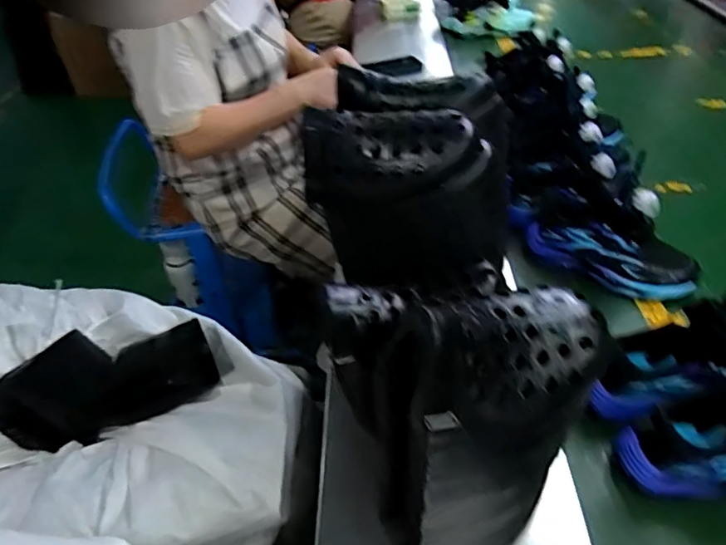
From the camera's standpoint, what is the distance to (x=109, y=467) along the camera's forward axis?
0.54 m

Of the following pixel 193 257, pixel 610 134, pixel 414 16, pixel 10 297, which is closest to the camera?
pixel 10 297

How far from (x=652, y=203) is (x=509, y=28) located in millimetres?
975

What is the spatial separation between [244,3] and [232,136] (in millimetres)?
250

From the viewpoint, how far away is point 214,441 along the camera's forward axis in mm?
545

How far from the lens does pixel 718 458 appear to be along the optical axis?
0.47 metres

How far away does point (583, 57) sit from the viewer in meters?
1.30

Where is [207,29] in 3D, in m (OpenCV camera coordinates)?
(-0.247, -0.385, 0.835)

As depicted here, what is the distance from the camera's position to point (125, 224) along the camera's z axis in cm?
109.1

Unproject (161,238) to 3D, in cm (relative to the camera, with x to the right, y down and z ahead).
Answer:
(-44.0, -7.3, 115.0)

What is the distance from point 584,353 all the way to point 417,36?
144.1 cm

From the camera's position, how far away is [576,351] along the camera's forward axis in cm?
32.4

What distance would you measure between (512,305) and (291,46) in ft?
3.13

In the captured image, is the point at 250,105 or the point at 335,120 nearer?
the point at 335,120

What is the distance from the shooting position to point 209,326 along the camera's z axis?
0.74 metres

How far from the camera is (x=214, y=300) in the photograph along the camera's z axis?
1343 millimetres

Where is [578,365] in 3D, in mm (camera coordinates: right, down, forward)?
(131, 57, 320)

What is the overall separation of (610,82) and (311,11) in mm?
984

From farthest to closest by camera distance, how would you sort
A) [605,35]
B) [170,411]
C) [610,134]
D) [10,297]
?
[605,35]
[610,134]
[10,297]
[170,411]

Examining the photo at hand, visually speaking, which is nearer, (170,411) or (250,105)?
(170,411)

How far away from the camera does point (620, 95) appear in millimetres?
1345

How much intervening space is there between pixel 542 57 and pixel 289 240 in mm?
620

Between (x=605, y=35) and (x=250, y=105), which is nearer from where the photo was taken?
(x=250, y=105)
